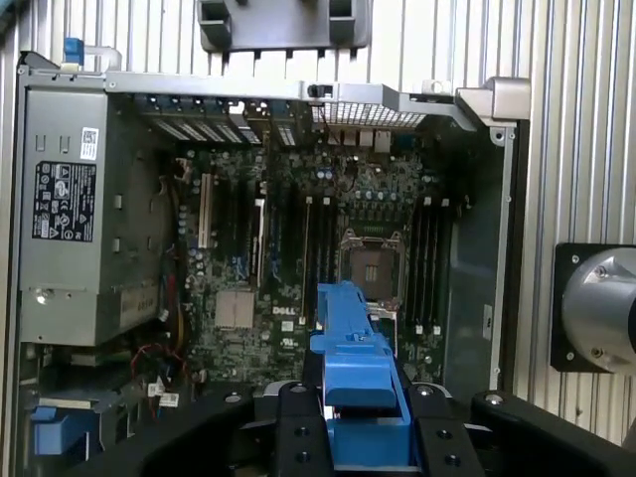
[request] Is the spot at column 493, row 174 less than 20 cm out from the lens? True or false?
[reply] False
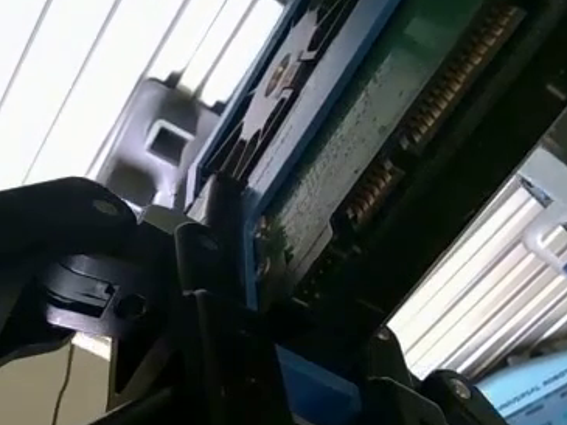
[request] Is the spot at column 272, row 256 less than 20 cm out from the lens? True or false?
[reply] True
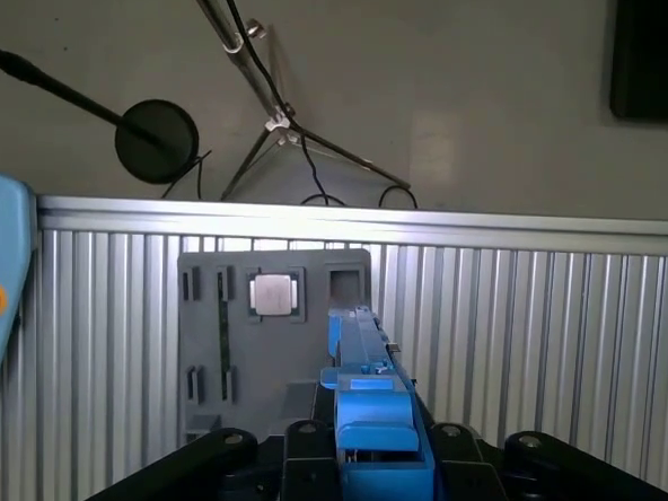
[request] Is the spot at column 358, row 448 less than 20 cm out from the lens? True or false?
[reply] True
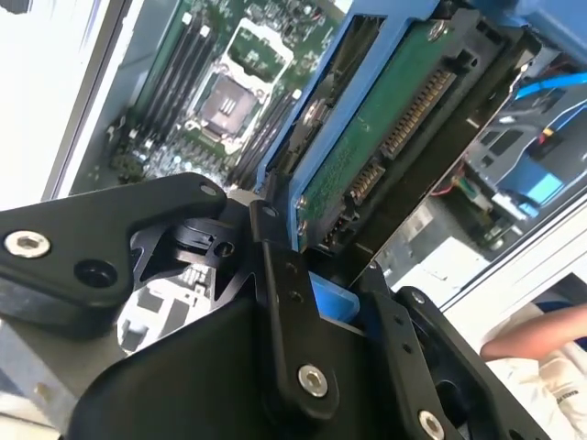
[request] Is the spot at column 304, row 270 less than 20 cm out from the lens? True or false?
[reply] True
